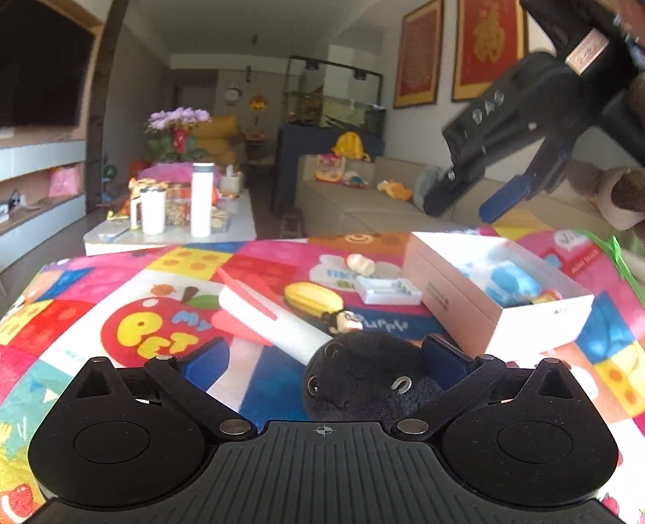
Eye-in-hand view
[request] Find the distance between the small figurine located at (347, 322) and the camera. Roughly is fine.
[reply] 25 cm
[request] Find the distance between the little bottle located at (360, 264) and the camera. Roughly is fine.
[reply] 42 cm
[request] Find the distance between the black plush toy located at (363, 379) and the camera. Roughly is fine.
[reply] 12 cm
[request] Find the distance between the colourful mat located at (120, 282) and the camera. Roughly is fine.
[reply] 30 cm
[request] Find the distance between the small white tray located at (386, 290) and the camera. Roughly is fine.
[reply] 37 cm
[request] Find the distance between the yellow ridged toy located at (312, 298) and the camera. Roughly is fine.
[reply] 30 cm
